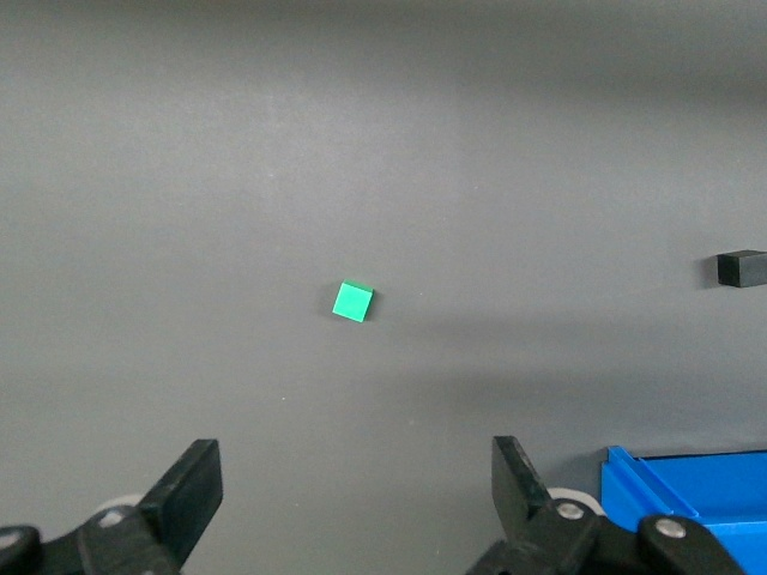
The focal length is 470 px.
The distance between the lens and the black cube located at (740, 267) is 51 centimeters.
In reality, the green cube located at (352, 302) is 4 centimeters wide.
